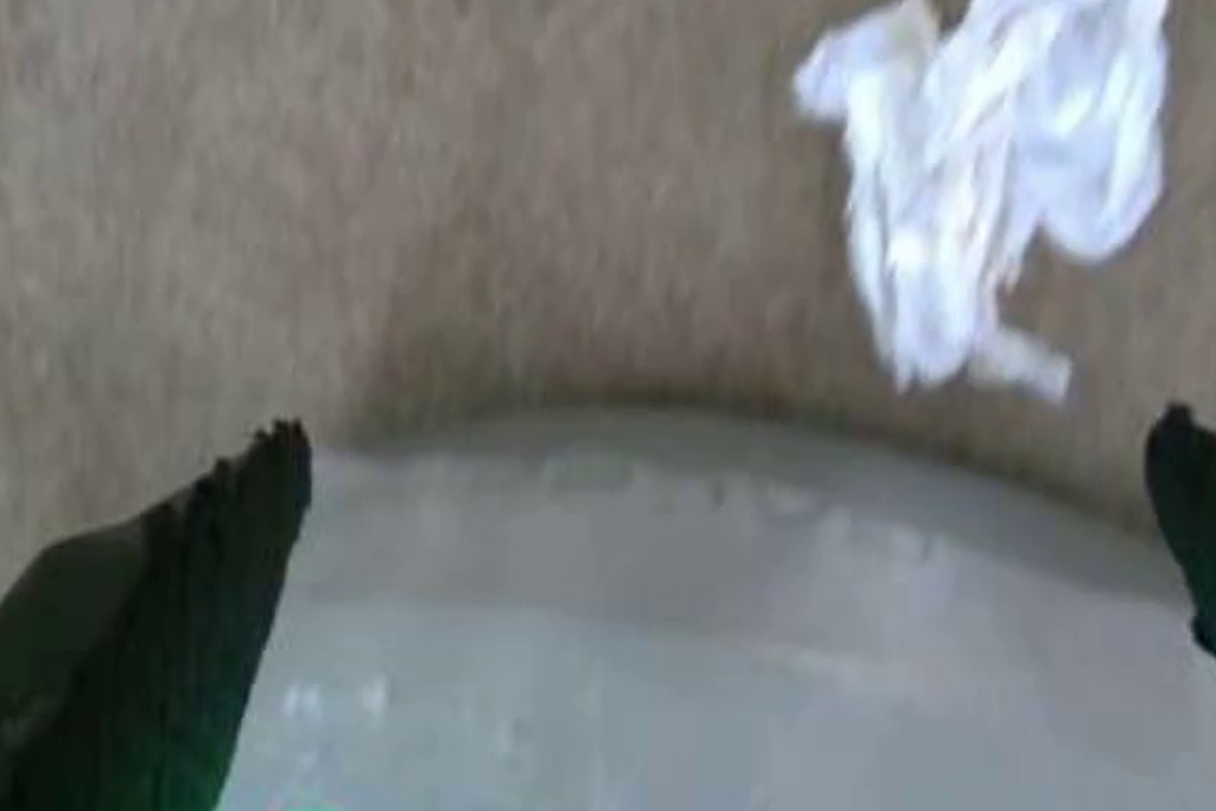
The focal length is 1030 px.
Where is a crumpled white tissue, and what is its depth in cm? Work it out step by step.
Location: (998, 134)
Opposite edges: (839, 139), (1164, 157)
Apparent span = sqrt((1164 - 839)**2 + (157 - 139)**2) = 325 px
Real span ~ 8.2 cm
Distance from the camera = focal length * real span / apparent span = 1030 * 8.2 / 325 = 26.0 cm
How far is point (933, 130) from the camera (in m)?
0.264
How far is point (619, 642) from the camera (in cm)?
21.8
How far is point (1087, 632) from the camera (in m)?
0.227
